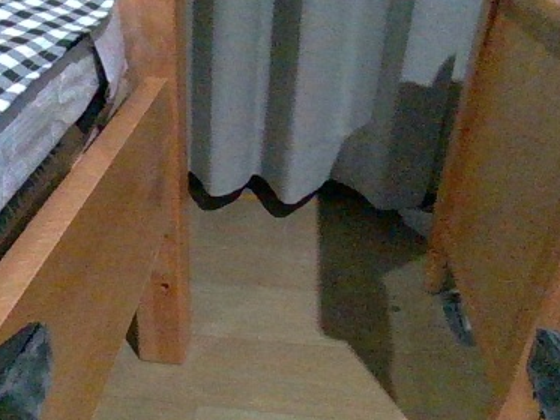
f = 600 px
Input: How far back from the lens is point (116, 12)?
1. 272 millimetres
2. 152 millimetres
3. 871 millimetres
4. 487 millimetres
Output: 4. 487 millimetres
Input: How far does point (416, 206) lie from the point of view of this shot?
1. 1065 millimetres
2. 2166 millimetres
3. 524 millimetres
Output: 1. 1065 millimetres
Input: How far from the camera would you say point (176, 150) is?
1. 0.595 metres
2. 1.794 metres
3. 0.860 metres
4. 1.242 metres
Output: 1. 0.595 metres
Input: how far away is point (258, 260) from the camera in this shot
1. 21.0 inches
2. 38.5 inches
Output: 2. 38.5 inches
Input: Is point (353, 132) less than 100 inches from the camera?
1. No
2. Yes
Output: 2. Yes
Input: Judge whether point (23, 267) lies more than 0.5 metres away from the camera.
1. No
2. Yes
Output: 1. No
